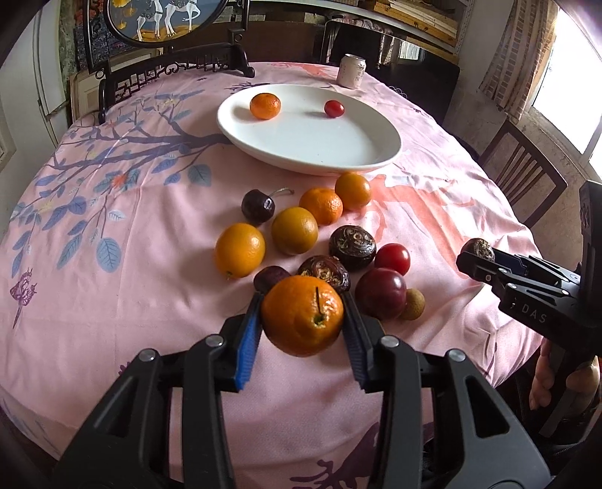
need width of the big orange mandarin seen at (303, 315)
Measure in centimetres.
3.9 centimeters

Which sits further from the lens, the small mandarin seen at (265, 105) or the pink tablecloth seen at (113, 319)?
the small mandarin

Camera distance of the white plate in centimetres?
28.3 centimeters

Which has the lower depth value, the drink can or the cherry tomato?
the cherry tomato

